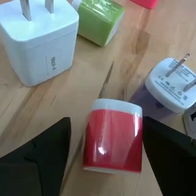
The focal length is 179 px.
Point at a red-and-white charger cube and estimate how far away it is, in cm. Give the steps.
Location: (113, 135)
Edge pixels: (85, 134), (142, 138)
Size in pixels = √((142 − 85)² + (138 − 134)²) = 57 px
Physical size ≈ 2.9 cm
Distance from the camera = focal length × physical size ÷ size in pixels = 179 × 2.9 ÷ 57 = 9.1 cm
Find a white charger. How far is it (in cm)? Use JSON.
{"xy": [35, 39], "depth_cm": 8.7}
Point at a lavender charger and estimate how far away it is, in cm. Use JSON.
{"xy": [173, 84], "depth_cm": 10.0}
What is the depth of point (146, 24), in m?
0.171
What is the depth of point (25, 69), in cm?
10.3
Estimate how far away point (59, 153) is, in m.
0.082
